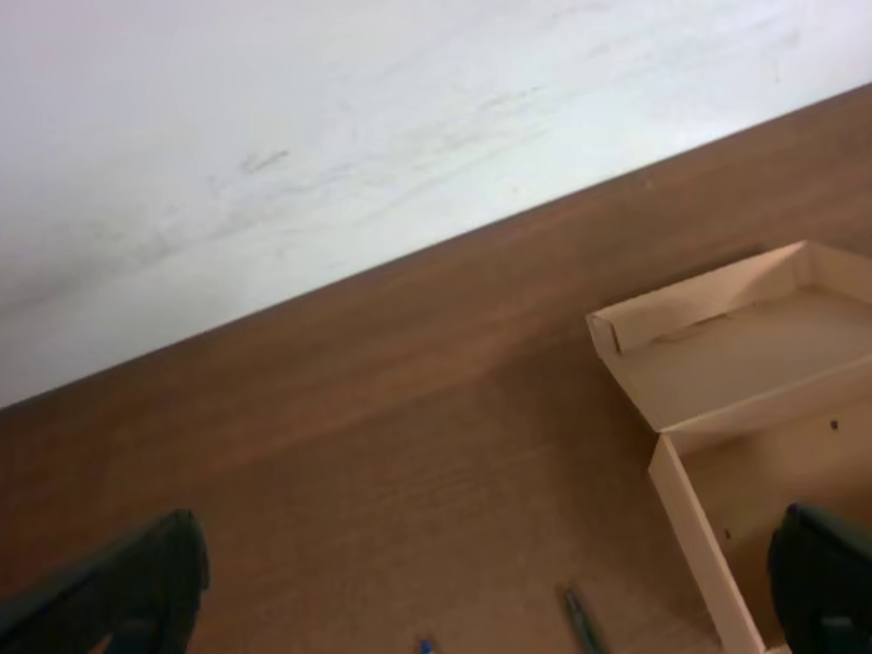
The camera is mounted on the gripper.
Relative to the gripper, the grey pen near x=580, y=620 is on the right.
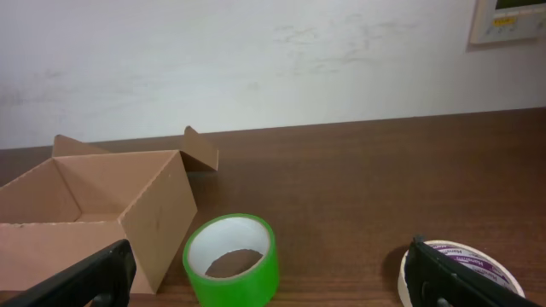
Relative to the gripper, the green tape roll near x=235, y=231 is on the left.
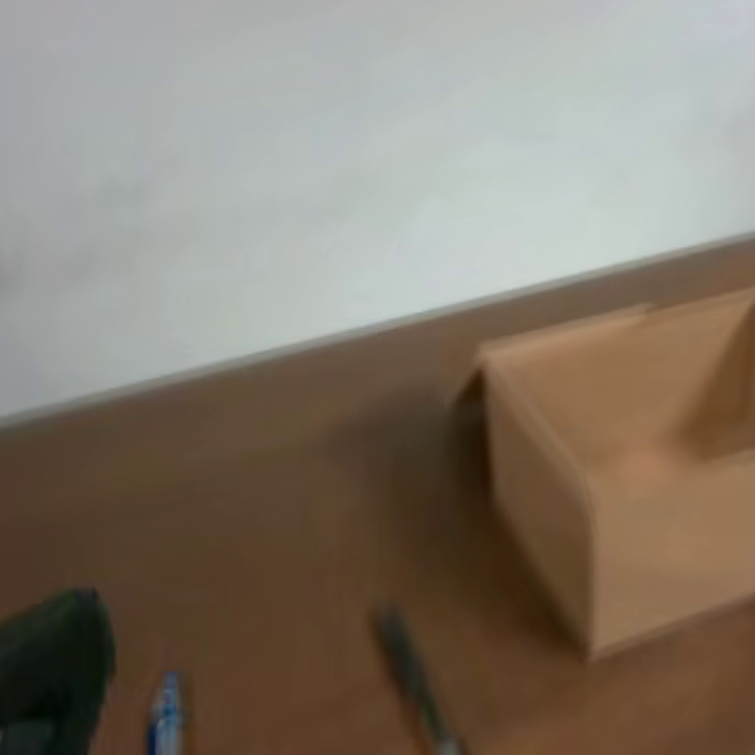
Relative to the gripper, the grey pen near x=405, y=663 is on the left.
